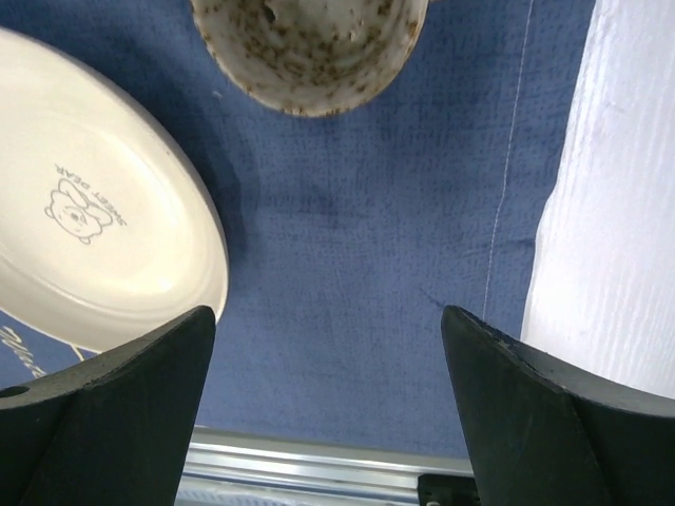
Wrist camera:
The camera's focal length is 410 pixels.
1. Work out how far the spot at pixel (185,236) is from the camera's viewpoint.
231 mm
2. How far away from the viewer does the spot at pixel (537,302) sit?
218 mm
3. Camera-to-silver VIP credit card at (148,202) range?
I'd need a view that shows the silver VIP credit card, and this one doesn't.
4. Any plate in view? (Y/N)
Y
